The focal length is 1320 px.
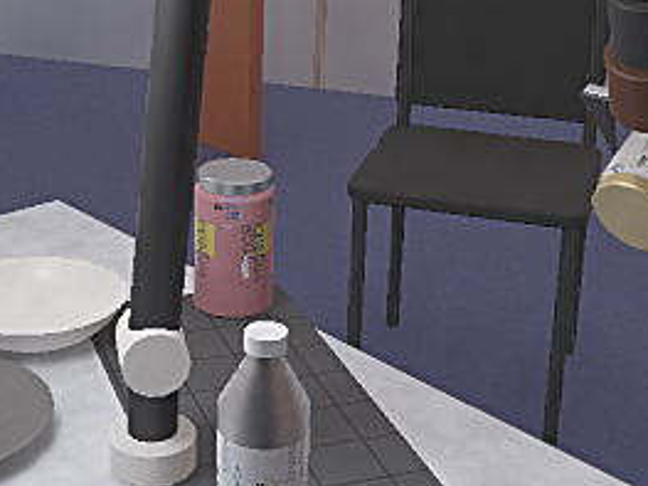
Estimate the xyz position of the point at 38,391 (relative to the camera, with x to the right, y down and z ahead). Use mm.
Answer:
(-252, 129, 1173)

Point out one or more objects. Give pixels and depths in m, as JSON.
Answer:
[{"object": "bottle", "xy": [262, 462], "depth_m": 0.935}, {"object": "bowl", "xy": [35, 302], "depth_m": 1.364}]

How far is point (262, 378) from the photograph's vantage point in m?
0.927

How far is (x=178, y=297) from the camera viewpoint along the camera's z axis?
3.403 ft

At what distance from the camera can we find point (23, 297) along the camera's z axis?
1364 mm

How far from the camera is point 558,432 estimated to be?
254.5cm

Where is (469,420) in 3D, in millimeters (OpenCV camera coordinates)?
(129, 156, 1198)

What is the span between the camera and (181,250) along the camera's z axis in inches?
40.15

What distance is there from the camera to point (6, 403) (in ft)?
3.854

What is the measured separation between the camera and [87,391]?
1217 millimetres

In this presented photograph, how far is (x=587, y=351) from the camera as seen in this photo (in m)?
2.858
